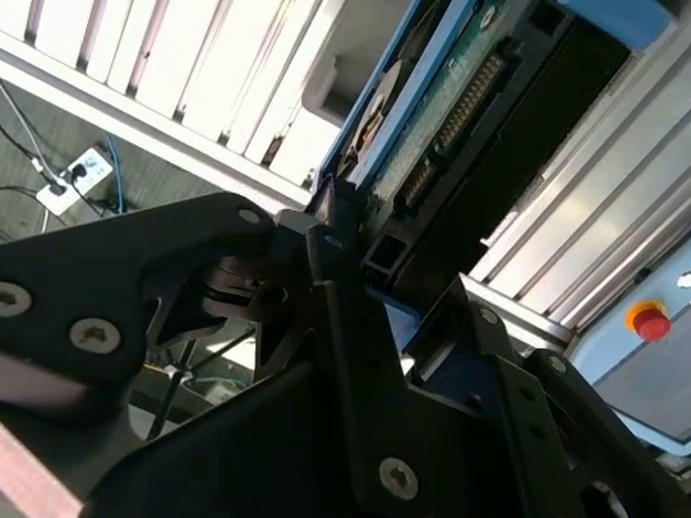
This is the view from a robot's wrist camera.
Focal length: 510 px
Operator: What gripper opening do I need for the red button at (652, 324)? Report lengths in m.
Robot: 0.030
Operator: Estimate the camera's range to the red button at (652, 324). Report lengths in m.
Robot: 0.458
